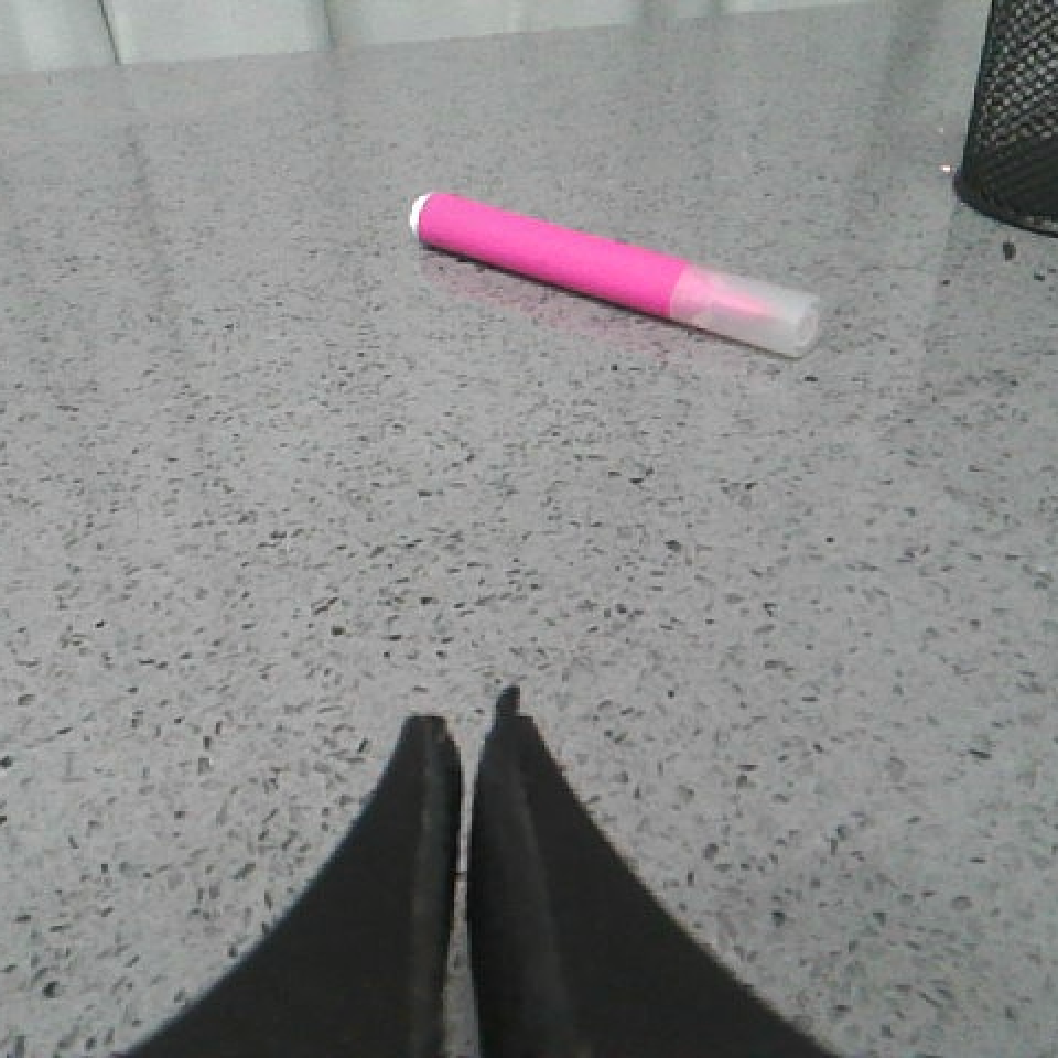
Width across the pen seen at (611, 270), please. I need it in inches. 0.6 inches
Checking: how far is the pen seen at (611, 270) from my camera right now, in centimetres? 29.0 centimetres
